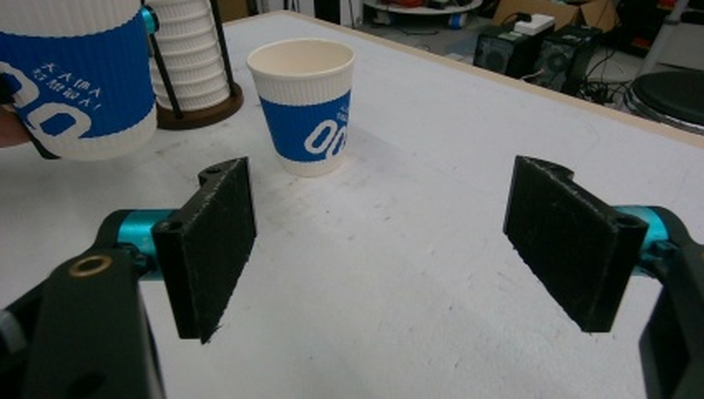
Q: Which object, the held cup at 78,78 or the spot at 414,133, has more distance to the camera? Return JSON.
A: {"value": "spot at 414,133"}
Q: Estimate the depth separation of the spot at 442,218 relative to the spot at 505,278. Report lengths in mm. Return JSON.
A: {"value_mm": 41}
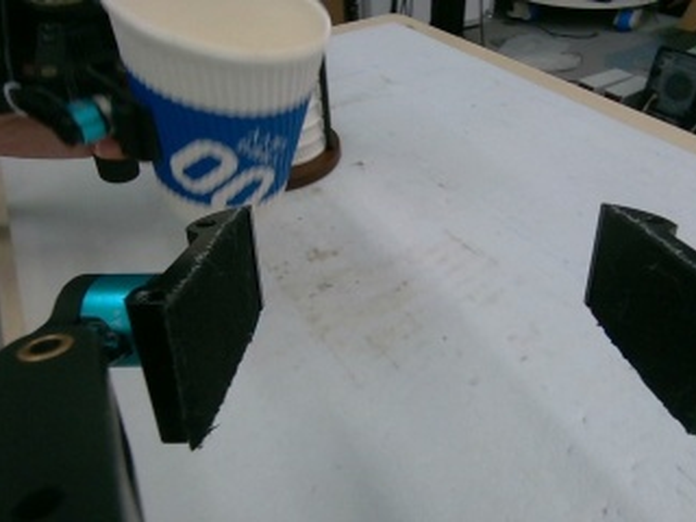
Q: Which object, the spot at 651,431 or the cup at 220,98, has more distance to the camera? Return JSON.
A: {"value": "spot at 651,431"}
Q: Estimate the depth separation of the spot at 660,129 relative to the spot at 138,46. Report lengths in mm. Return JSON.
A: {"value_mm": 258}
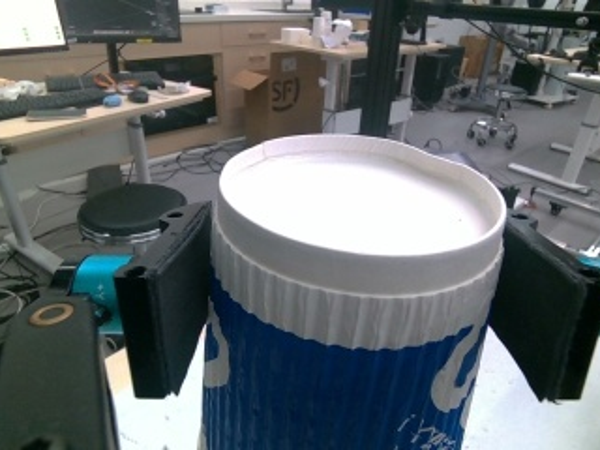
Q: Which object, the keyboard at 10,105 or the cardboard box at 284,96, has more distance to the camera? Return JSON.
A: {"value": "cardboard box"}
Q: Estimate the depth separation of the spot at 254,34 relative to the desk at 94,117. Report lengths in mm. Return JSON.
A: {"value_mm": 1545}
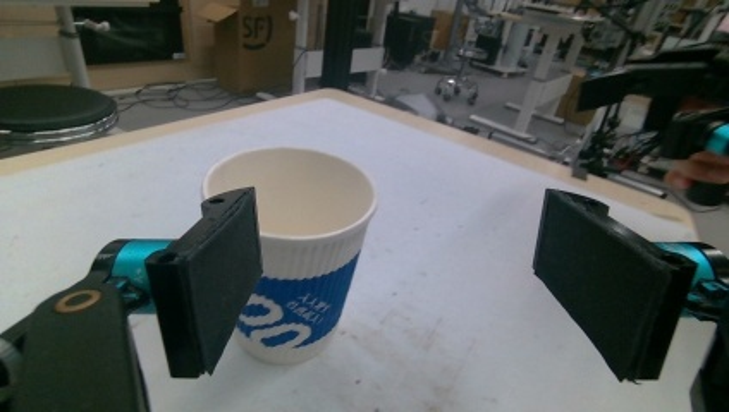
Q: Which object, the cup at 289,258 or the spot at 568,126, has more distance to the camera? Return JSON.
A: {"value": "spot at 568,126"}
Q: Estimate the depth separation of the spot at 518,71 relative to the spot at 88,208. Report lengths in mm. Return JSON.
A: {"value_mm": 4488}
